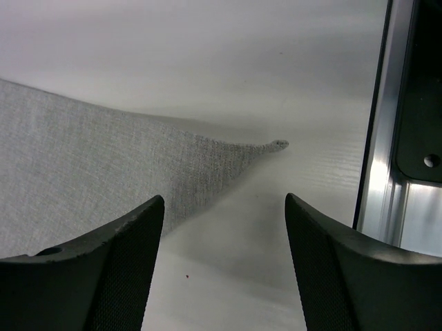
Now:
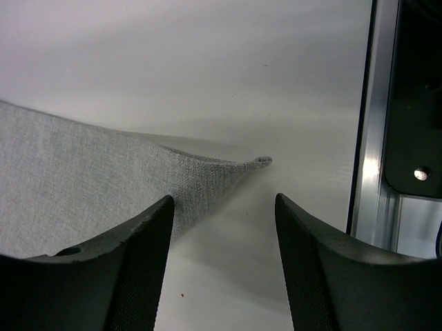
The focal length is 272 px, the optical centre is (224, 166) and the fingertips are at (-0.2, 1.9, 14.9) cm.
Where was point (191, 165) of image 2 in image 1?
[210, 144]
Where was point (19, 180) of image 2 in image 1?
[7, 159]
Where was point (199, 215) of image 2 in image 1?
[212, 196]
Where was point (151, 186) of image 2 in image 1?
[163, 166]
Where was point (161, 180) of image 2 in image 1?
[175, 159]
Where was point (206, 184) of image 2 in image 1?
[223, 164]
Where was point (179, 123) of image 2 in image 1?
[192, 105]
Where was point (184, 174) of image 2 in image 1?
[201, 153]
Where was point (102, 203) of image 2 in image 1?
[102, 184]
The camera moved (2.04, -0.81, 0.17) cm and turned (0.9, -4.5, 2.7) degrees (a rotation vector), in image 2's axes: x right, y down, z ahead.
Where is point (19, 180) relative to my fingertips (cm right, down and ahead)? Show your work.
Match in image 1: (7, 159)
Lens distortion: small
Without the rotation = (7, 159) rotated by (-0.9, 4.5, -2.7) degrees = (40, 173)
Parallax in x = 40 - 19 = 21 px
Pixels from centre = 40 - 224 = -184 px
Depth = (focal length · move right - pixels from centre · move ahead) / parallax = (272 · 2.04 - (-184) · 0.17) / 21 = (554.88 - (-31.28)) / 21 = 586.16 / 21 = 27.9 cm
Right of the camera ≈ -21.4 cm
Down from the camera ≈ 1.4 cm
Offset = (right, down, depth) - fingertips = (-21.4, 1.4, 27.9) - (-0.2, 1.9, 14.9) = (-21.2, -0.5, 13.0) cm
Would the fingertips close on that exact spot? no
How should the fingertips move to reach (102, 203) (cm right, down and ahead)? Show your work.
Match in image 1: (102, 184)
Lens distortion: small
Without the rotation = (102, 184) rotated by (-0.9, 4.5, -2.7) degrees = (128, 193)
Parallax in x = 128 - 102 = 26 px
Pixels from centre = 128 - 224 = -96 px
Depth = (focal length · move right - pixels from centre · move ahead) / parallax = (272 · 2.04 - (-96) · 0.17) / 26 = (554.88 - (-16.32)) / 26 = 571.2 / 26 = 22.0 cm
Right of the camera = (x - centre x) · depth / focal length = (102 - 224) · 22.0 / 272 = -9.9 cm
Down from the camera = (y - centre y) · depth / focal length = (203 - 166) · 22.0 / 272 = 3.0 cm
Offset = (right, down, depth) - fingertips = (-9.9, 3.0, 22.0) - (-0.2, 1.9, 14.9) = (-9.7, 1.1, 7.1) cm
Would the fingertips close on that exact spot? no
